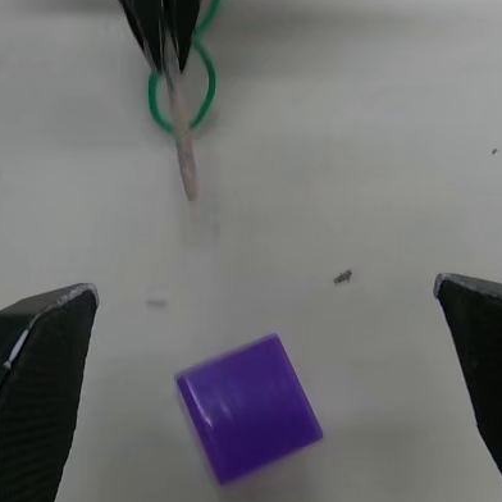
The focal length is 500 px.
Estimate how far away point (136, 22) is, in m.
0.137
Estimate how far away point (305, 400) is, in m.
0.113
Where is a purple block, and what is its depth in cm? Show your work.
Position in the image: (252, 416)
Edges: (223, 356), (272, 461)
Size in pixels = √((272 − 223)² + (461 − 356)²) = 116 px
Actual size ≈ 2.6 cm
Distance from the camera = focal length × actual size / size in pixels = 500 × 2.6 / 116 = 11.2 cm
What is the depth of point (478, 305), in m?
0.089
